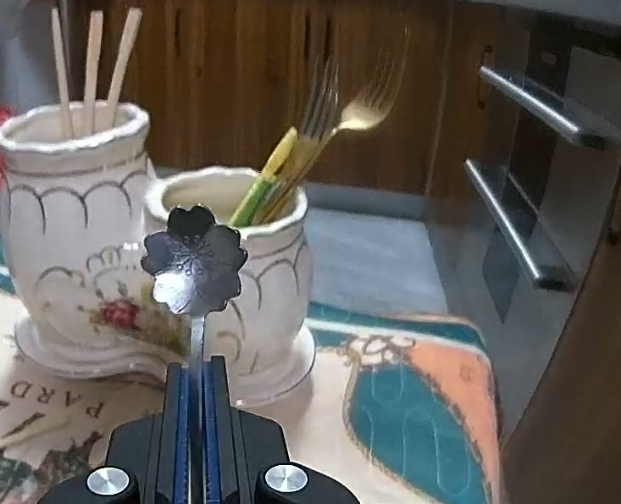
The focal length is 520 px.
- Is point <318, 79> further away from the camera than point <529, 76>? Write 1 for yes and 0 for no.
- 1
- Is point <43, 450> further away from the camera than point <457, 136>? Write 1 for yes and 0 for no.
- 0
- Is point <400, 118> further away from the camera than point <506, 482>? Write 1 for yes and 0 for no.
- 1
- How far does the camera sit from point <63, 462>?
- around 23.4 centimetres
